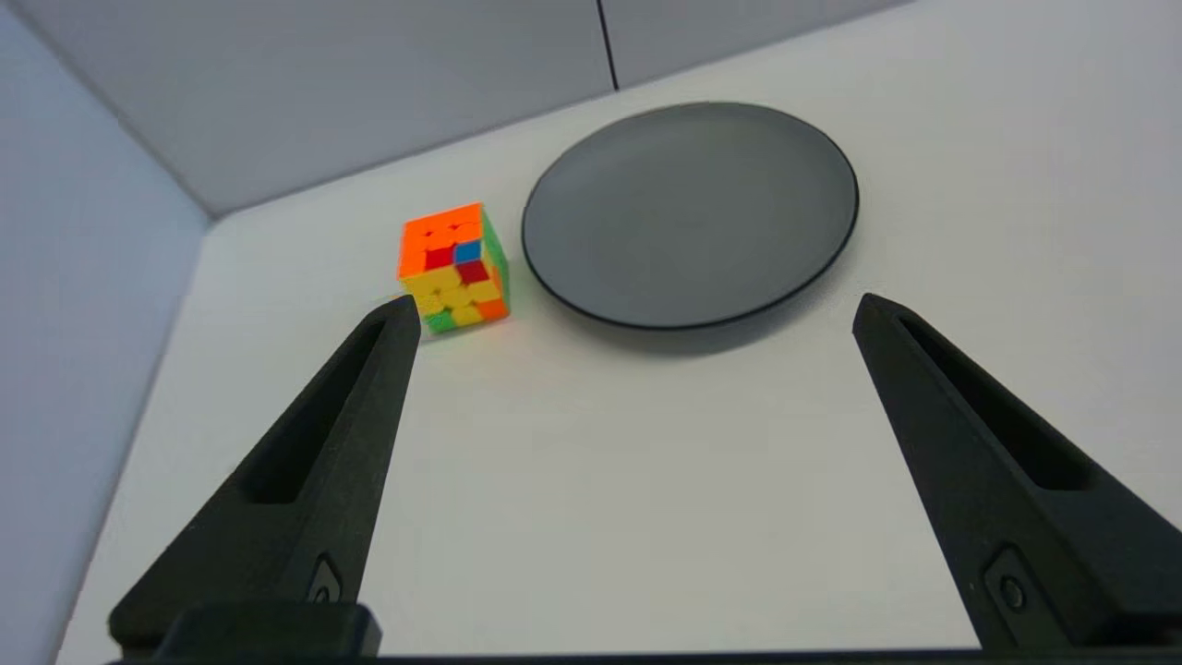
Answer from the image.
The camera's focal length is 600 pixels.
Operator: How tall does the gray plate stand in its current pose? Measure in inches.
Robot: I'd say 0.8 inches.
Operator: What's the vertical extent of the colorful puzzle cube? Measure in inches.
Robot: I'd say 2.2 inches.
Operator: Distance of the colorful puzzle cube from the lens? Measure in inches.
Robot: Looks like 14.3 inches.
